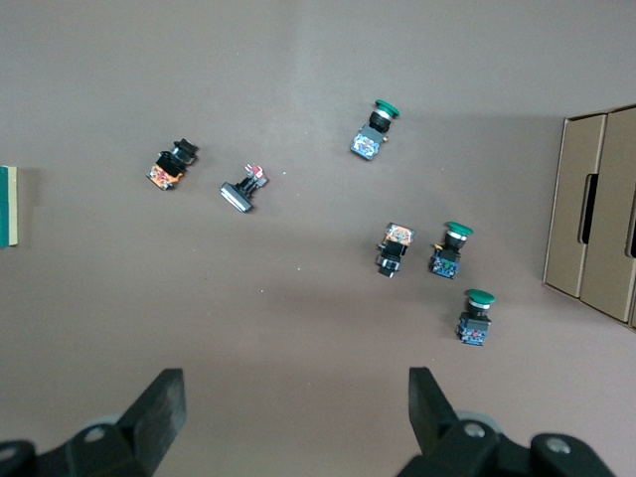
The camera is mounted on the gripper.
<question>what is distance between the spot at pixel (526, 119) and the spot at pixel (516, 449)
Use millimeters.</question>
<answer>It's about 554 mm.</answer>
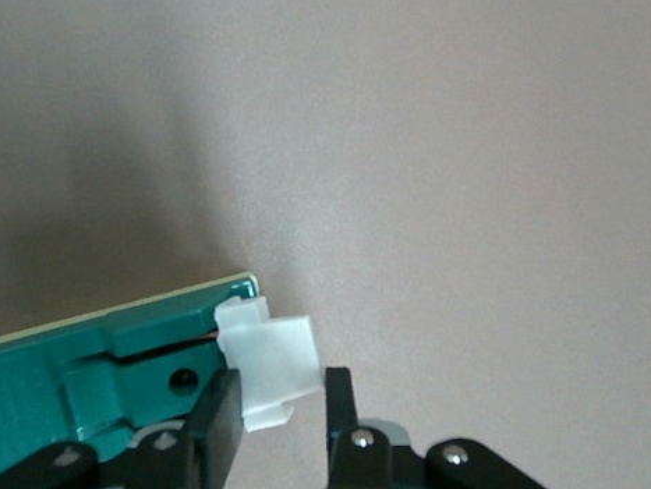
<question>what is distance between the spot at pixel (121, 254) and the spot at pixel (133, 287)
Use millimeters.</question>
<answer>It's about 13 mm.</answer>
